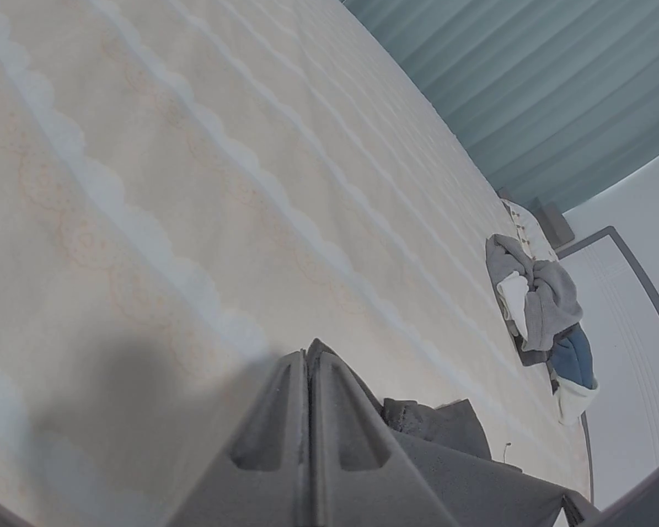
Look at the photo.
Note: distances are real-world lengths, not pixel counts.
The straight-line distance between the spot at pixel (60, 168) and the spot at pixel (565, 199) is 78.8 inches.
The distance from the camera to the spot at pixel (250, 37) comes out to 8.2 inches.
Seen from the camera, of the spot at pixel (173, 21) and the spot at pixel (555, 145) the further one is the spot at pixel (555, 145).
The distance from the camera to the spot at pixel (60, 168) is 3.0 inches.
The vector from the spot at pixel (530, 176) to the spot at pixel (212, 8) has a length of 67.5 inches.
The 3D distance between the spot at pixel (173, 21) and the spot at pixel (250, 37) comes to 3.4 inches.
